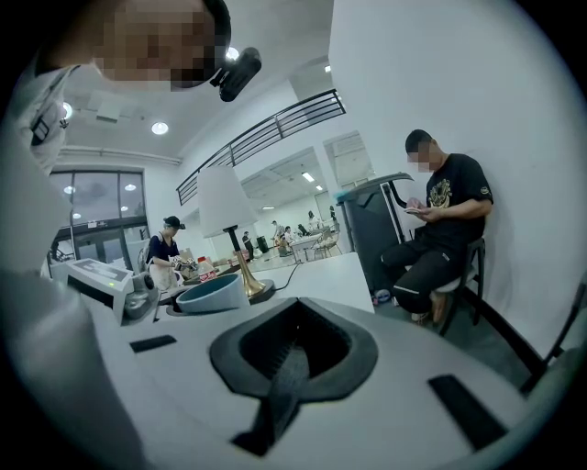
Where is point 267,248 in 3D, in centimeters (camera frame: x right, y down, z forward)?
(-143.1, 72.5, 705.5)

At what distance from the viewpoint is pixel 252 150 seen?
3223 millimetres

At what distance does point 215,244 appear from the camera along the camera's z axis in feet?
18.751

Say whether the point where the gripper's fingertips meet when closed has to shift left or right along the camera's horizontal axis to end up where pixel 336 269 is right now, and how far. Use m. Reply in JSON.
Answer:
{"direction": "right", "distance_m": 0.135}

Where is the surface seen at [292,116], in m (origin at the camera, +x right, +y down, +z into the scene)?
(-0.070, -2.866, 2.760)

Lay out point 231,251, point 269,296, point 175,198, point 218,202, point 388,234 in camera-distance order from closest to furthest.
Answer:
point 218,202 → point 269,296 → point 388,234 → point 175,198 → point 231,251

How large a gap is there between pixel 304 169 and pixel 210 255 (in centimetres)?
507.4

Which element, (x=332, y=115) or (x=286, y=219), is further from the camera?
(x=286, y=219)

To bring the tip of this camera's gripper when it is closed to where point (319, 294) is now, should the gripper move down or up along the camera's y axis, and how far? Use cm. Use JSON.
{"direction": "down", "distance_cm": 8.5}

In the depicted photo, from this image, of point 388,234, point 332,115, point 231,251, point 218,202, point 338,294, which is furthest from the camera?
point 231,251

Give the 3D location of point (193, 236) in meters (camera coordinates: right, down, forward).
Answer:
(-4.077, 0.083, 4.873)

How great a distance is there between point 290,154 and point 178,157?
4.963m

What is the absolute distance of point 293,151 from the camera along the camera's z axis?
2.770 m

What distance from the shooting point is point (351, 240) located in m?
2.060

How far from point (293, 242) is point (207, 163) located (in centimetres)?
375.5

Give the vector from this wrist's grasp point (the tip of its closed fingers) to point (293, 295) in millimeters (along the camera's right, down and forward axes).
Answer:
(2, 102, 230)

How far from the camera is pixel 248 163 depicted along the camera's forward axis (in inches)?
125.96

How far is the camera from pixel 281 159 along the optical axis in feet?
9.497

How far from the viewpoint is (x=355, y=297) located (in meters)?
0.243

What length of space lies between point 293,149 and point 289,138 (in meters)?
0.319

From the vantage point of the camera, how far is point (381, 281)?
1.069 meters

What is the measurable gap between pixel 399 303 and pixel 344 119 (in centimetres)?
324.6

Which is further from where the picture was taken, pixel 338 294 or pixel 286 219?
pixel 286 219

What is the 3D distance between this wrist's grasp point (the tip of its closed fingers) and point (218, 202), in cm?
31.0

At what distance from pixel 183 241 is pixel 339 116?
6.230 meters

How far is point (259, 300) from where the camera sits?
13.40 inches

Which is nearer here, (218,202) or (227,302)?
(227,302)
